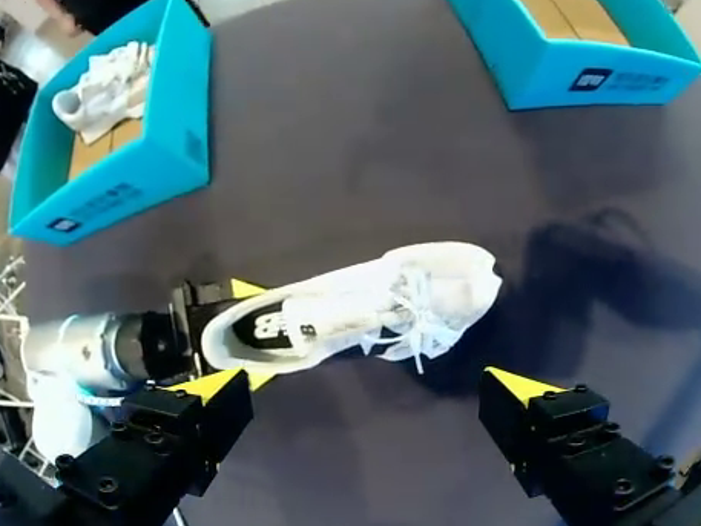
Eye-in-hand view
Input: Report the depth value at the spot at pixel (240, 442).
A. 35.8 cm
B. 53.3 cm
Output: A
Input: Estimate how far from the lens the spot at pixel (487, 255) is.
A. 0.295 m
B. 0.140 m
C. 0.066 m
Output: A
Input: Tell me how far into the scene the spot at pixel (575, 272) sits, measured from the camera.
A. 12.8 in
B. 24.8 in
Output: A
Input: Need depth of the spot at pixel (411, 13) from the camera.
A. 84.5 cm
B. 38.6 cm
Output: B
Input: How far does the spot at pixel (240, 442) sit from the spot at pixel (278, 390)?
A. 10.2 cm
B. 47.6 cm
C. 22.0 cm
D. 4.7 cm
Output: A
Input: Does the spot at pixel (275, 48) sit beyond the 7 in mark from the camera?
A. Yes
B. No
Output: A
